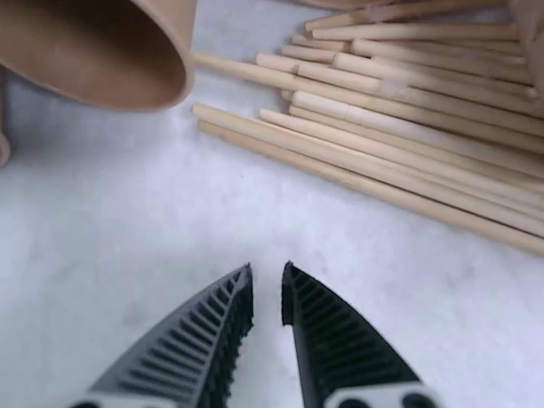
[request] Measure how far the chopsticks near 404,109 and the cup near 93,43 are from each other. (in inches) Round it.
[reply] 5 inches
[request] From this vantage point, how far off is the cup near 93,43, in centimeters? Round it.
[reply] 16 centimeters
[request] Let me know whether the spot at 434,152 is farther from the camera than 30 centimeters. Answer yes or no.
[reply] No
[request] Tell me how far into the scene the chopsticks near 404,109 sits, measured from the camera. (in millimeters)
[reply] 141 millimeters
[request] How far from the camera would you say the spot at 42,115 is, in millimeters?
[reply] 164 millimeters
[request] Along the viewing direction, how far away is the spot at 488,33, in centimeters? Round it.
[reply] 14 centimeters
